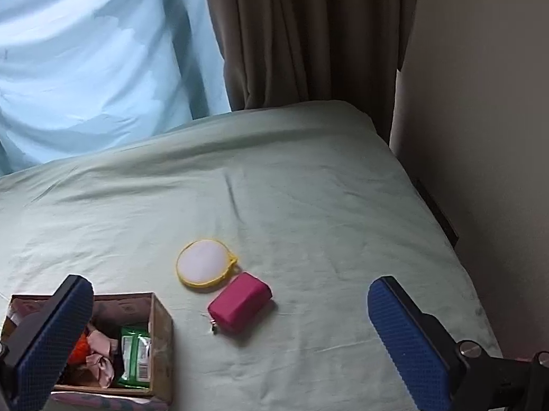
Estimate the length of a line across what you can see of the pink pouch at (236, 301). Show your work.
True size ≈ 6.3 cm
Edge pixels: (223, 289), (253, 317)
Size in the image = √((253 - 223)² + (317 - 289)²) = 41 px
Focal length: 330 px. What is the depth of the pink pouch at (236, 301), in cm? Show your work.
Depth = focal length · true size / size in the image = 330 · 6.3 / 41 = 50.7 cm
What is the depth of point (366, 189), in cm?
61.1
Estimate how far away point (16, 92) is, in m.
0.903
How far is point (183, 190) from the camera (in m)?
0.700
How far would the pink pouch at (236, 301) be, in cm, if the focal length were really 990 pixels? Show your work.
Depth = focal length · true size / size in the image = 990 · 6.3 / 41 = 152.1 cm
